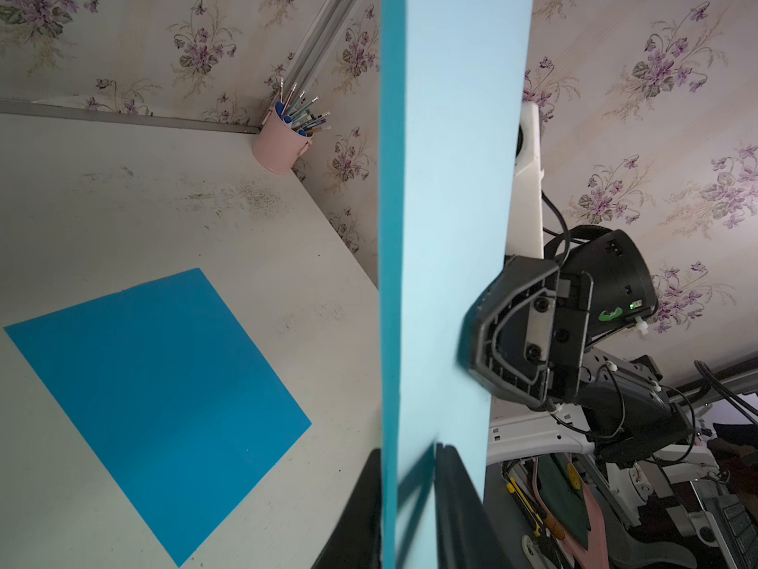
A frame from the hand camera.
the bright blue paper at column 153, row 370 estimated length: 11.7 inches.
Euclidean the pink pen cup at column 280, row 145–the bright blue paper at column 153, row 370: 19.9 inches.
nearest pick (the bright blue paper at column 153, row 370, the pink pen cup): The bright blue paper.
